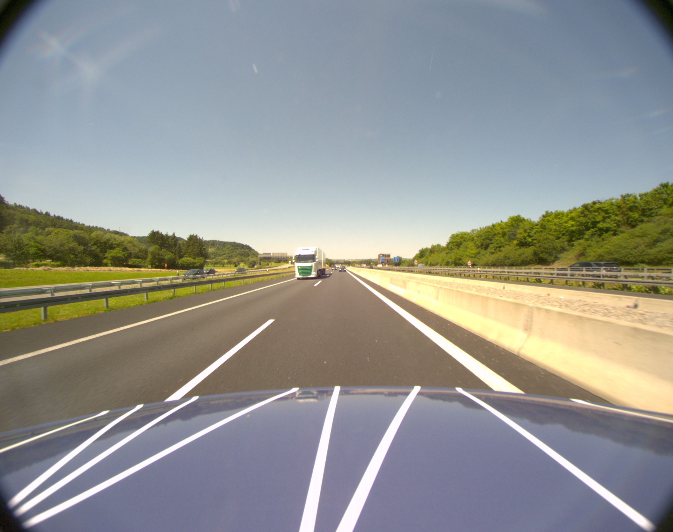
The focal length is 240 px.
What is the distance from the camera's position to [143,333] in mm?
6354

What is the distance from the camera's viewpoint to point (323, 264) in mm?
39238

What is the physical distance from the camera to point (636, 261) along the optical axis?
103 feet

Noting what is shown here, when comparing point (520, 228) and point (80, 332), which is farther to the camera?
point (520, 228)

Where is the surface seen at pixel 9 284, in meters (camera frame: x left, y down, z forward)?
(35.93, 1.70, 25.87)

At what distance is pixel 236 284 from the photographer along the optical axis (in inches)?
925

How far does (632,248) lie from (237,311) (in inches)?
1981

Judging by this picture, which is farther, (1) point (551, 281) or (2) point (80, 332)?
(1) point (551, 281)

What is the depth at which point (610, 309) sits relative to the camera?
4813 millimetres

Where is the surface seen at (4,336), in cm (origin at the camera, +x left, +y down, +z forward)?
(954, 193, 676)

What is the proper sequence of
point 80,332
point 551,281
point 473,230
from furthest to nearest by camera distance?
point 473,230 > point 551,281 > point 80,332

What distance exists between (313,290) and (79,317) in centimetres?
1056

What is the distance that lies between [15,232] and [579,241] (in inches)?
4287

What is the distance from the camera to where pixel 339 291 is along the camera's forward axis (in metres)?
14.8

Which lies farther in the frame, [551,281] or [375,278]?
[551,281]

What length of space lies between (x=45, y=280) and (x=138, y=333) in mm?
39034

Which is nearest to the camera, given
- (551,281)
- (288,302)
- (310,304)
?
(310,304)

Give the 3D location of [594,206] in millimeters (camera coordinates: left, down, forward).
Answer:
(-43625, -10476, 40199)

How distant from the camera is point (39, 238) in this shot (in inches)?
2135

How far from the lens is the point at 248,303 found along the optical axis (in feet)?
36.1

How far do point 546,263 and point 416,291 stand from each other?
5317 centimetres

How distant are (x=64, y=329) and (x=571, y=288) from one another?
26.8 meters

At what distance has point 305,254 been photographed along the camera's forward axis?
27.8m
